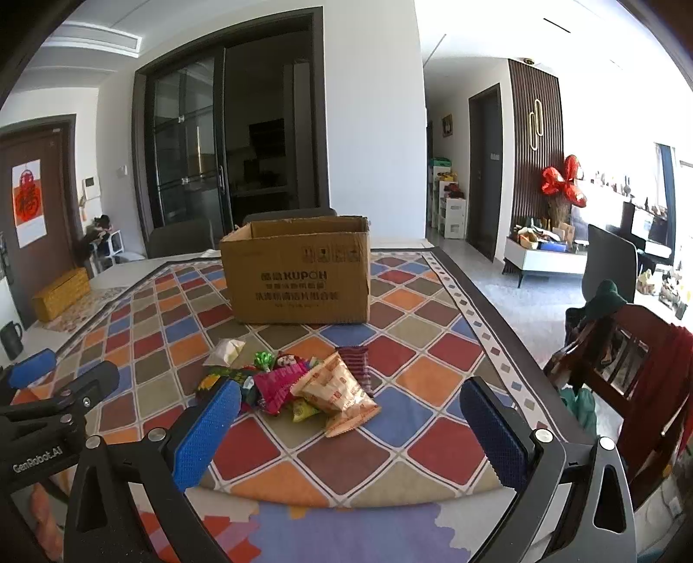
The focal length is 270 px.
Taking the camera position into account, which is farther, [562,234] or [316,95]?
[562,234]

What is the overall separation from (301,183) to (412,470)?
179.3 centimetres

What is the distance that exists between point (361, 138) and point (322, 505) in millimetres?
1629

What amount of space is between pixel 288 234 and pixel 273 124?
167.1 centimetres

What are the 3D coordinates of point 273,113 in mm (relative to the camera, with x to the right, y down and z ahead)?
(-560, -1352, 1557)

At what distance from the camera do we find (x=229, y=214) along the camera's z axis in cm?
168.5

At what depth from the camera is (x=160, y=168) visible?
59.80 inches

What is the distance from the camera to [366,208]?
61.58 inches

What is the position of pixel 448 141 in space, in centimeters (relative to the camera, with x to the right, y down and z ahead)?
(159.5, -254.0, 358.6)

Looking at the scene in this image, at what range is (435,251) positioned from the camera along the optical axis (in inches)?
30.12

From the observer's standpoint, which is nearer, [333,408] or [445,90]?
[333,408]

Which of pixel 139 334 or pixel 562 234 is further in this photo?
pixel 562 234

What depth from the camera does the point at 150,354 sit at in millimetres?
360

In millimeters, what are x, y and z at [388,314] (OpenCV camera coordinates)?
(66, 28, 460)

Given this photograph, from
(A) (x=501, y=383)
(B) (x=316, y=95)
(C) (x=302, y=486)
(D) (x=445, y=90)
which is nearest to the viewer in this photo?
(C) (x=302, y=486)

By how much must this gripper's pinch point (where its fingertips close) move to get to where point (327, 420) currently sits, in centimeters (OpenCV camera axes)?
(-2.4, 8.9, 12.3)

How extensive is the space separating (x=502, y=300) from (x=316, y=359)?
2084mm

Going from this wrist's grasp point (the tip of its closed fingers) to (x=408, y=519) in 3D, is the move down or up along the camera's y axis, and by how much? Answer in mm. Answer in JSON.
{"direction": "down", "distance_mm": 144}

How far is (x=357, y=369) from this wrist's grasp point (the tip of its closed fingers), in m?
0.204

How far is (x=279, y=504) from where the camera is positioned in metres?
0.174

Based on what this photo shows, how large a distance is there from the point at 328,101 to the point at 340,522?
1729 millimetres

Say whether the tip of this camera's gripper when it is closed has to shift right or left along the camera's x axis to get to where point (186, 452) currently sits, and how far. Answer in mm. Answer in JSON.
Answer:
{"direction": "left", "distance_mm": 50}

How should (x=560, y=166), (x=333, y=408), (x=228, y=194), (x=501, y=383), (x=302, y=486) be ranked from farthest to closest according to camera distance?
1. (x=560, y=166)
2. (x=228, y=194)
3. (x=501, y=383)
4. (x=333, y=408)
5. (x=302, y=486)

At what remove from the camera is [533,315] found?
1727 millimetres

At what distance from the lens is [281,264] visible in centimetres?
38.4

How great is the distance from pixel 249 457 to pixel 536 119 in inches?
118.16

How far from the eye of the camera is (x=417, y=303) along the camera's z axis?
1.610ft
